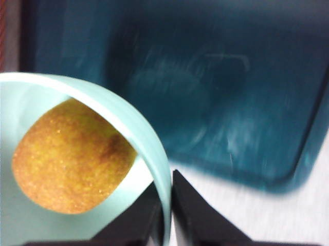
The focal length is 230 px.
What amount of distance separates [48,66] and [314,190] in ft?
0.837

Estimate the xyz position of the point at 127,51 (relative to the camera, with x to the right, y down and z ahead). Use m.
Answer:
(-0.035, -0.060, 0.195)

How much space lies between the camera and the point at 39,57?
8.42 inches

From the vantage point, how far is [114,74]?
20.2cm

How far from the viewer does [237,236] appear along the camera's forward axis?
0.067 meters

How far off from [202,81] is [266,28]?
59mm

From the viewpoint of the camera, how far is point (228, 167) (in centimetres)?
19.9

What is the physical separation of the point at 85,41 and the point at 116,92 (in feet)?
0.166

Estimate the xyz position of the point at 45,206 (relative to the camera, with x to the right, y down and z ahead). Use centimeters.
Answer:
(-6.2, 4.2, 11.6)

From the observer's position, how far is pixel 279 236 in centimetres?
20.7

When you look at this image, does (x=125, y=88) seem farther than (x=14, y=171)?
Yes

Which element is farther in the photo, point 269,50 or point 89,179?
point 269,50

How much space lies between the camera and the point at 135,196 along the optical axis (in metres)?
0.140

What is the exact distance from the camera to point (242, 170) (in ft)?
0.645

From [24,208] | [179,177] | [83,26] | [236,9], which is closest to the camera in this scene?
[179,177]

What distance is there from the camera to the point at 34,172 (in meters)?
0.112

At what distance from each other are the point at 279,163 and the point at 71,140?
159 millimetres

